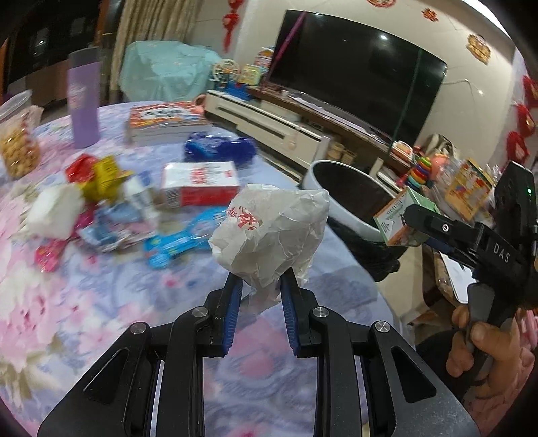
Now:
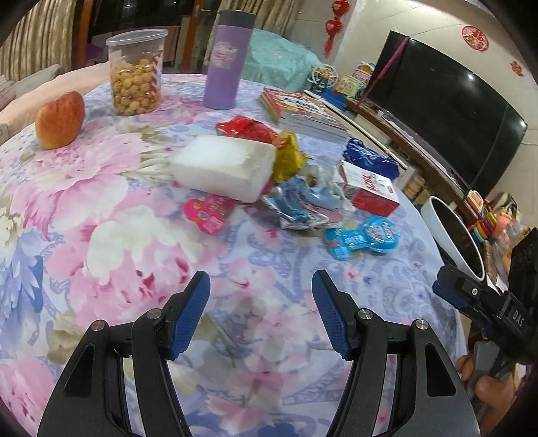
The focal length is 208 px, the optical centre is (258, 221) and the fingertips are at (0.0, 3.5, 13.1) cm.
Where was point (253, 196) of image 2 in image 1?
[65, 233]
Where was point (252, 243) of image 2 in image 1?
[81, 272]
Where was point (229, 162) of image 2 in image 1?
[45, 211]
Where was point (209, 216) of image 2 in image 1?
[49, 257]
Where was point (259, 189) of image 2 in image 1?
[69, 226]
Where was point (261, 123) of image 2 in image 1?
[92, 157]
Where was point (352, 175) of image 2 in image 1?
[176, 175]
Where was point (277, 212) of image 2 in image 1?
[86, 240]
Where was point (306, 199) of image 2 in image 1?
[112, 220]
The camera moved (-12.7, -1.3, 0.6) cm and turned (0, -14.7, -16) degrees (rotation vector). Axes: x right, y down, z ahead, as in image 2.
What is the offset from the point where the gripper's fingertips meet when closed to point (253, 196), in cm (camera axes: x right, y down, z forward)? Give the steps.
In image 1: (65, 233)
Lens distortion: too large to triangulate
Depth: about 15.9 cm
Right of the camera = (x - centre x) * depth / focal length = (253 - 258) * 15.9 / 208 = -0.4 cm
Down from the camera = (y - centre y) * depth / focal length = (196 - 221) * 15.9 / 208 = -1.9 cm
Offset = (right, down, depth) - fingertips = (-0.4, -1.9, 15.9) - (0.0, 3.5, 13.1) = (-0.4, -5.4, 2.8) cm
Would closing now pinch that exact spot? no
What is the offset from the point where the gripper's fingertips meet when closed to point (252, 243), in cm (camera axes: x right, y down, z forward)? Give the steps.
In image 1: (81, 272)
Lens distortion: too large to triangulate
Depth: about 16.5 cm
Right of the camera = (x - centre x) * depth / focal length = (252 - 258) * 16.5 / 208 = -0.5 cm
Down from the camera = (y - centre y) * depth / focal length = (243 - 221) * 16.5 / 208 = 1.7 cm
Offset = (right, down, depth) - fingertips = (-0.5, 1.7, 16.5) - (0.0, 3.5, 13.1) = (-0.5, -1.8, 3.4) cm
Would closing now pinch that exact spot? no
